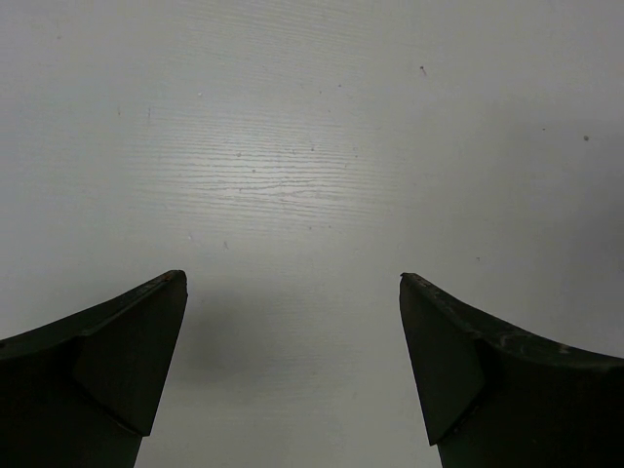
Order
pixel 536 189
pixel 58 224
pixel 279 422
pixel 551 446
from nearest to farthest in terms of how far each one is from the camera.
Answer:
pixel 551 446 → pixel 58 224 → pixel 279 422 → pixel 536 189

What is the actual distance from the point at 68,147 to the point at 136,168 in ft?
0.185

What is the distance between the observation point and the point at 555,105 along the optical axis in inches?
16.17

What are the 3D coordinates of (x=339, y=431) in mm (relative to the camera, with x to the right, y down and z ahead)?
(34, 188, 369)

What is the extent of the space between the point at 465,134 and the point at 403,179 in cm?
8.5

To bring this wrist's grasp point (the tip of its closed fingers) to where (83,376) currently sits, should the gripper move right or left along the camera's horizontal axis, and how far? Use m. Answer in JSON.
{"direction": "left", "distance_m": 0.044}

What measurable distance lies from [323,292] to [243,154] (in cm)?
14.7

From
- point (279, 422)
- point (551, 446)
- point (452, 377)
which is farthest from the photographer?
point (279, 422)

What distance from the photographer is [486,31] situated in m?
0.392

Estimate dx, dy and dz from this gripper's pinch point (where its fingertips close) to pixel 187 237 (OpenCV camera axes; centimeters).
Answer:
(-9.8, -1.7, 18.8)

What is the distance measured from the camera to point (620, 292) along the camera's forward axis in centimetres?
43.2

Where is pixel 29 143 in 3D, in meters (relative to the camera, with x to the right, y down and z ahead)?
(-0.226, -0.077, 0.312)

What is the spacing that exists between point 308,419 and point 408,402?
0.103 meters

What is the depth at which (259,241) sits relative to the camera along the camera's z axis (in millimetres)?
351

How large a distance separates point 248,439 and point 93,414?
301 mm

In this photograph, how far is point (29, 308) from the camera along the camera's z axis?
31.4 cm

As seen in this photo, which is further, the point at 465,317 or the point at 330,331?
the point at 330,331

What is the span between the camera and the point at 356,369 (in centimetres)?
37.1

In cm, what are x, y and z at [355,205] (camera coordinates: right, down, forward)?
(4.9, -3.1, 36.8)

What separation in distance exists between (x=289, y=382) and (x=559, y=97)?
16.26 inches

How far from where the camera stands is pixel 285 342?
0.357m

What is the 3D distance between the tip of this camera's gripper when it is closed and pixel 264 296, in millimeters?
209

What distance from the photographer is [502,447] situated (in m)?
0.075

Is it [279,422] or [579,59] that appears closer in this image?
[279,422]

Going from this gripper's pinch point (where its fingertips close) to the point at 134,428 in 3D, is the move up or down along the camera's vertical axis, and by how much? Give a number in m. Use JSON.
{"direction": "down", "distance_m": 0.037}

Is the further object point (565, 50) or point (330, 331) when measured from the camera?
point (565, 50)

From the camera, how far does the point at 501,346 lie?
0.077m
